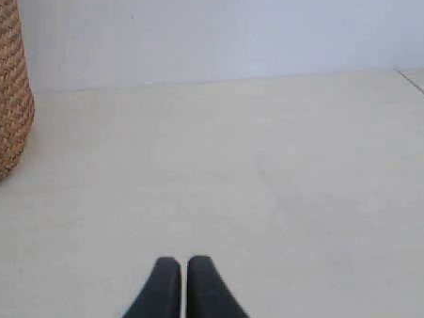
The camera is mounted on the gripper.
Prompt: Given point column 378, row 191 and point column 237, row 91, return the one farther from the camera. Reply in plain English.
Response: Point column 237, row 91, it's more distant.

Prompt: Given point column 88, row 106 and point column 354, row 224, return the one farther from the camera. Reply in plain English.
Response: Point column 88, row 106, it's more distant.

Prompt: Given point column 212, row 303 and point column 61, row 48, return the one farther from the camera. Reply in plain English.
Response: Point column 61, row 48, it's more distant.

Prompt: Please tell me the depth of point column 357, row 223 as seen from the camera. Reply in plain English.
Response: Around 42.0 cm.

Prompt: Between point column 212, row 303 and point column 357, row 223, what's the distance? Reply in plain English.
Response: They're about 35.5 cm apart.

